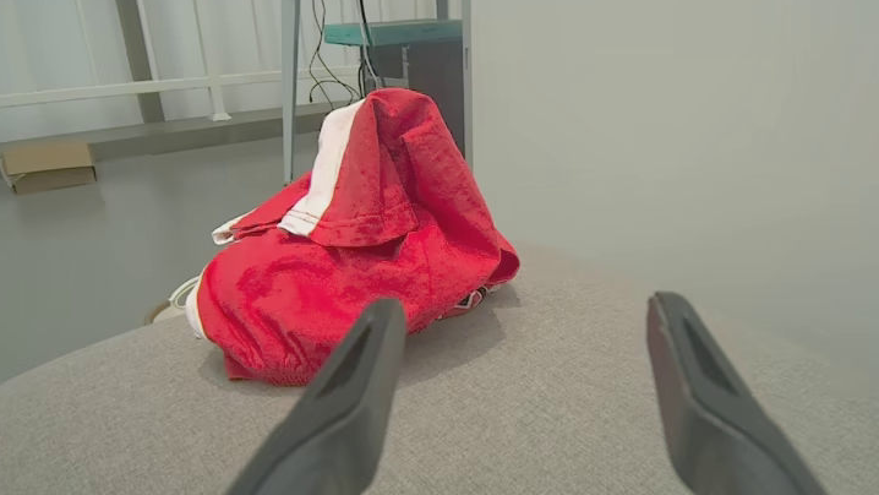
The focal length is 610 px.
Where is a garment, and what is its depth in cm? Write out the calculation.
Pixel: (347, 273)
Edge pixels: (190, 325), (471, 172)
Apparent size = √((471 - 190)² + (325 - 172)²) = 320 px
Physical size ≈ 19.1 cm
Depth = focal length · physical size / apparent size = 610 · 19.1 / 320 = 36.4 cm
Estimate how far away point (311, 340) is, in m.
0.342
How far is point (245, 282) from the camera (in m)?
0.369
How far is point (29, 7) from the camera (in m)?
1.690
